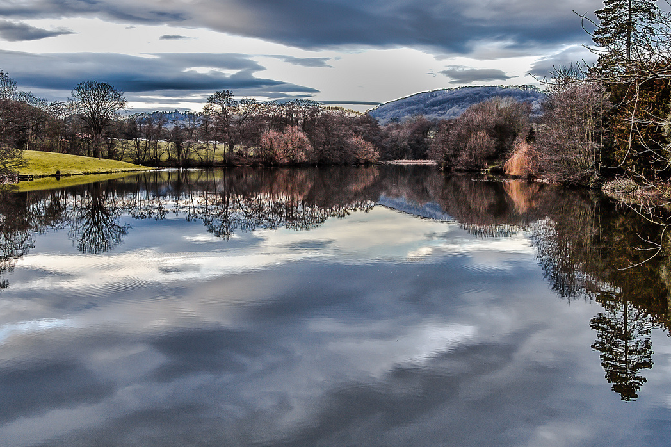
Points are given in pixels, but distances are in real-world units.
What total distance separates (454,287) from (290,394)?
18.7ft

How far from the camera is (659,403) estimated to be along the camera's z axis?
6.54 m

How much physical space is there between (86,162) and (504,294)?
4770 cm

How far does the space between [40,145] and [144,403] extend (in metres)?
57.0

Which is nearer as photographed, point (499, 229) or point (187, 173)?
point (499, 229)

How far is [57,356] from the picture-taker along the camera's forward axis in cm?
711

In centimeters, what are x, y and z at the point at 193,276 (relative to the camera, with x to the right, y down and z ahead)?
(-273, 100, 1166)

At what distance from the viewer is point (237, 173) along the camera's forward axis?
2189 inches

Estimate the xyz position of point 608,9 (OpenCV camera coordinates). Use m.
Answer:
(15.85, -12.60, 36.68)

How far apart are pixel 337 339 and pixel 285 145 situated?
59804mm

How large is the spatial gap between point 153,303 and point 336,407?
15.3 feet

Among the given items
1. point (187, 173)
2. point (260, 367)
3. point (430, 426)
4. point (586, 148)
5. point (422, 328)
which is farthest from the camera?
point (187, 173)

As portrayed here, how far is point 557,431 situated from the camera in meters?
5.72

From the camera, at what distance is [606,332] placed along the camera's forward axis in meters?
8.99

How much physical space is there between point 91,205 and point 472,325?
19.9m

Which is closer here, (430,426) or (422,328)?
(430,426)

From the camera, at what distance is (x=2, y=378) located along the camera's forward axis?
253 inches

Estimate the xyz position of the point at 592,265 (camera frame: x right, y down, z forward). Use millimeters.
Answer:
(5405, 838, 13741)

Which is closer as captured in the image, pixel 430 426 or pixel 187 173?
pixel 430 426

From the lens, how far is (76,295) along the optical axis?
32.7ft

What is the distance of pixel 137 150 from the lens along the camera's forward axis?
6649 cm

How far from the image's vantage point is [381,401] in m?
6.15

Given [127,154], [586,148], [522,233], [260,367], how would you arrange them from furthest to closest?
1. [127,154]
2. [586,148]
3. [522,233]
4. [260,367]
